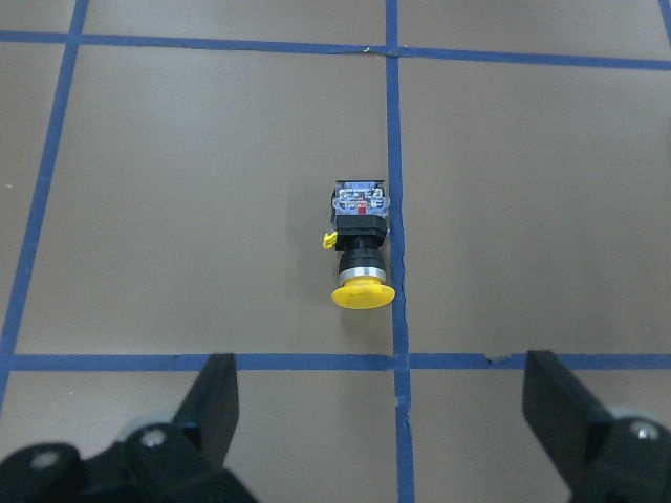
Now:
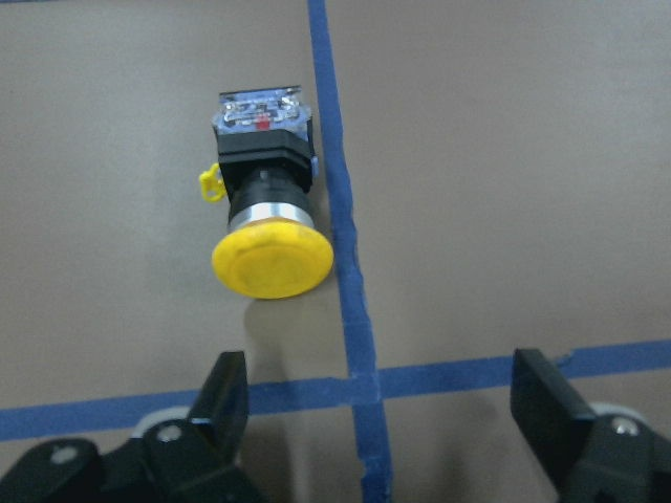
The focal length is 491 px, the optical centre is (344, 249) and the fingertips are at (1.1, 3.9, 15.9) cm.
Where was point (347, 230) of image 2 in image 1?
[400, 268]
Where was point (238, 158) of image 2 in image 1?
[347, 233]
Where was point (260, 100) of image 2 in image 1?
[360, 189]
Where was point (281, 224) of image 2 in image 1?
[371, 282]
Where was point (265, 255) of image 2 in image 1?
[362, 297]
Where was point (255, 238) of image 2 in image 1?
[359, 290]
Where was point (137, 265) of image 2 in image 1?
[280, 277]
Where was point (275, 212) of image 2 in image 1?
[368, 273]
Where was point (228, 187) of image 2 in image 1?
[339, 245]
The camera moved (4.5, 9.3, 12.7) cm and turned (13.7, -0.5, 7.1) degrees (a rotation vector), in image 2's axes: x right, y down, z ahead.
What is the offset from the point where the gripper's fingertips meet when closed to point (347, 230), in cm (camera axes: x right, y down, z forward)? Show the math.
In image 1: (400, 268)
Lens distortion: small
With the camera's turn undone = (400, 268) rotated by (-13.7, 0.5, -7.1) degrees = (416, 381)
Disparity in y = 381 − 230 = 151 px
Pixels from centre = 381 − 249 = 132 px
Depth = (focal length × move down − pixels from centre × move ahead) / disparity = (491 × 9.3 − 132 × 12.7) / 151 = (4566.3 − 1676.4) / 151 = 2889.9 / 151 = 19.1 cm
Right of the camera = (x − centre x) × depth / focal length = (347 − 344) × 19.1 / 491 = 0.1 cm
Down from the camera = (y − centre y) × depth / focal length = (230 − 249) × 19.1 / 491 = -0.7 cm
Offset = (right, down, depth) − fingertips = (0.1, -0.7, 19.1) − (1.1, 3.9, 15.9) = (-1.0, -4.6, 3.2) cm
Would closing now pinch that exact spot? no
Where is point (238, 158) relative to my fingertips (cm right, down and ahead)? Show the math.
In image 1: (347, 233)
Lens distortion: small
With the camera's turn undone = (347, 233) rotated by (-13.7, 0.5, -7.1) degrees = (357, 351)
Disparity in y = 351 − 158 = 193 px
Pixels from centre = 351 − 249 = 102 px
Depth = (focal length × move down − pixels from centre × move ahead) / disparity = (491 × 9.3 − 102 × 12.7) / 193 = (4566.3 − 1295.4) / 193 = 3270.9 / 193 = 16.9 cm
Right of the camera = (x − centre x) × depth / focal length = (238 − 344) × 16.9 / 491 = -3.6 cm
Down from the camera = (y − centre y) × depth / focal length = (158 − 249) × 16.9 / 491 = -3.1 cm
Offset = (right, down, depth) − fingertips = (-3.6, -3.1, 16.9) − (1.1, 3.9, 15.9) = (-4.7, -7.0, 1.0) cm
Would closing now pinch that exact spot? no
